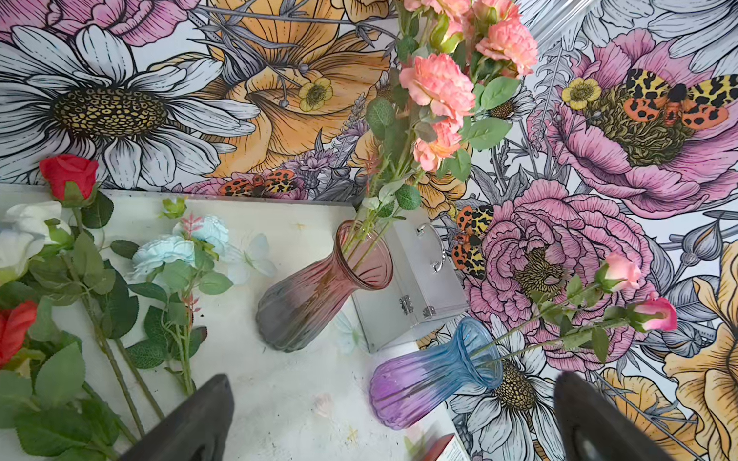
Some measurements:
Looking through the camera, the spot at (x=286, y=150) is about 24.1 inches away.
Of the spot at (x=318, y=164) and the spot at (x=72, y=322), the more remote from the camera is the spot at (x=318, y=164).
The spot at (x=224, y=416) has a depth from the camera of 3.8 inches.
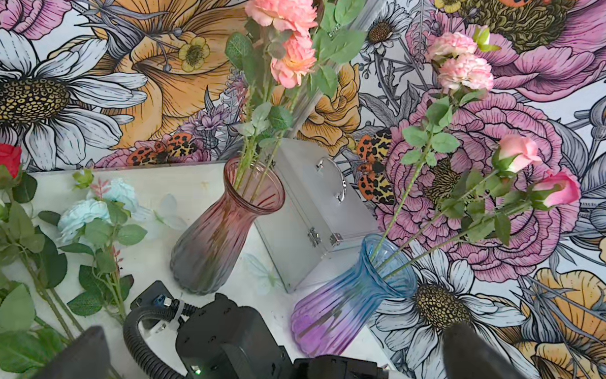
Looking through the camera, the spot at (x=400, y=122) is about 29.4 inches away.
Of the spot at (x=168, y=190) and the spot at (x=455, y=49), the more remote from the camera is the spot at (x=168, y=190).
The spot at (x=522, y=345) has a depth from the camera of 26.1 inches.
